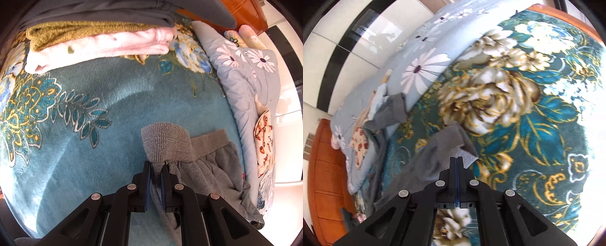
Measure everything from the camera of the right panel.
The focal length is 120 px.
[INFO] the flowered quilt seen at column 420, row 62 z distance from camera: 0.35 metres
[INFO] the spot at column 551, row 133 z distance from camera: 0.14 metres
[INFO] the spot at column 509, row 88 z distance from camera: 0.21 metres
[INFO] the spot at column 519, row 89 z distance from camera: 0.19 metres
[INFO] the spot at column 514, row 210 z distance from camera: 0.05 metres
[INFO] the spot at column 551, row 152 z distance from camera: 0.13 metres
